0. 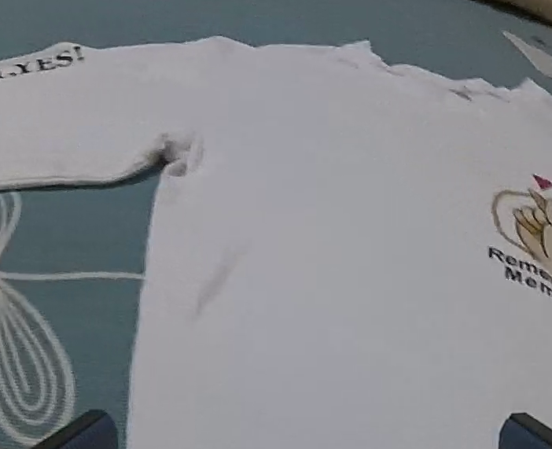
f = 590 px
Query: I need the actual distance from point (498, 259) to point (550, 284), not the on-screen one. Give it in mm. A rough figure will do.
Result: 34 mm
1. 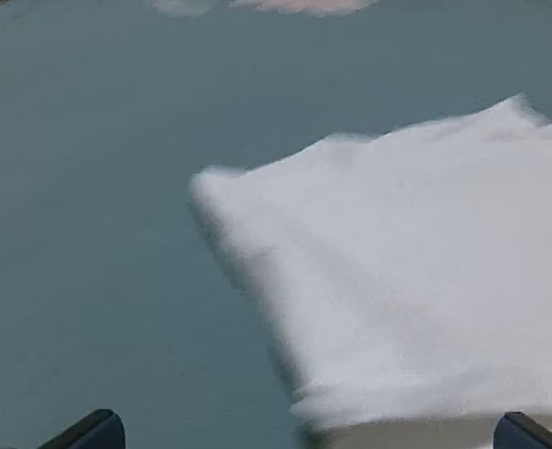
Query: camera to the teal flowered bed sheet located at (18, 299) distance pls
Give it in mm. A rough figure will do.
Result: 219 mm
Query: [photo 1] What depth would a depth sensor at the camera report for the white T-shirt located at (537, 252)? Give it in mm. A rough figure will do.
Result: 255 mm
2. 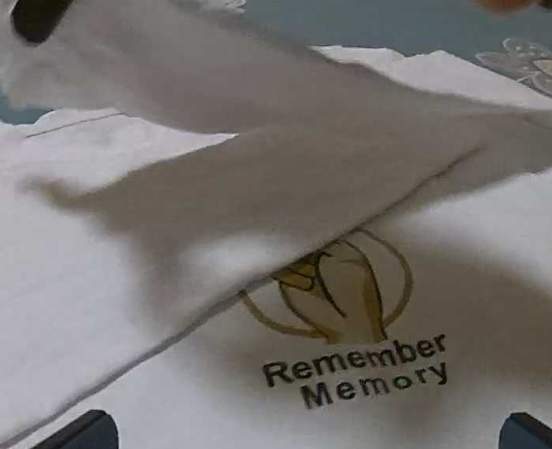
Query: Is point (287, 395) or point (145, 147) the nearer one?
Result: point (287, 395)
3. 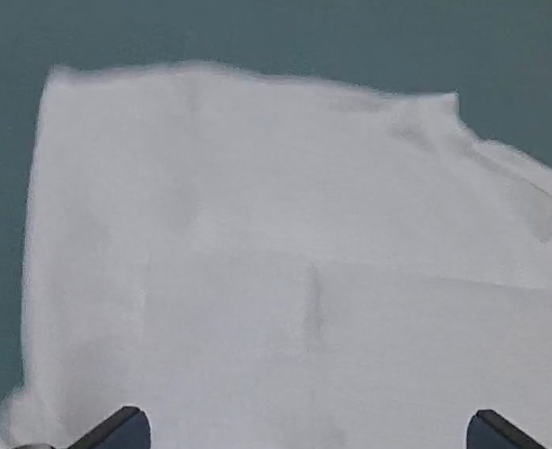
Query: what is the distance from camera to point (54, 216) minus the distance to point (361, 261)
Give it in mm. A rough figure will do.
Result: -32 mm
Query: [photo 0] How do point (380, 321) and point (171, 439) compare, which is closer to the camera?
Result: point (171, 439)
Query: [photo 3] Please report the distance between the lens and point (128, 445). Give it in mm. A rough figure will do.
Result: 127 mm
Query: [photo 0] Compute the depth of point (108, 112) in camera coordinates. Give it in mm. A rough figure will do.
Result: 322 mm
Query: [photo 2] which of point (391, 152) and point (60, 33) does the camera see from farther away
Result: point (391, 152)
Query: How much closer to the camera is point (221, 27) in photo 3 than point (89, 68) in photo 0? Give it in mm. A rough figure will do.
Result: 69 mm
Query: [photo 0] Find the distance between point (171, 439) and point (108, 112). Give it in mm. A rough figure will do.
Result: 205 mm
